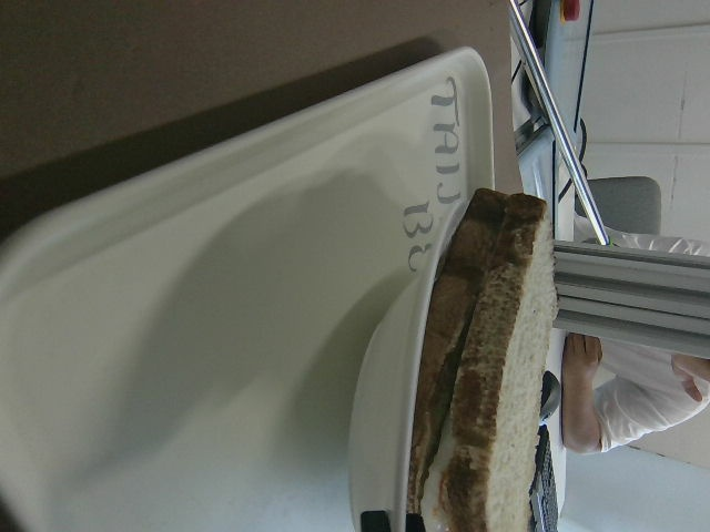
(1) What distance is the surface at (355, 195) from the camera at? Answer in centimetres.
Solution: 21.4
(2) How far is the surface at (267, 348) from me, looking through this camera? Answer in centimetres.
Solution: 17.7
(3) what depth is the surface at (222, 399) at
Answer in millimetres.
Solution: 160
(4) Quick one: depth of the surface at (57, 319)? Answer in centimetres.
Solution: 11.2
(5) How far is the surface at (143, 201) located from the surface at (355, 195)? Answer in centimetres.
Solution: 10.0
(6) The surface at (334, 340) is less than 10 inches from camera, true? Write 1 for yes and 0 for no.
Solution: 1
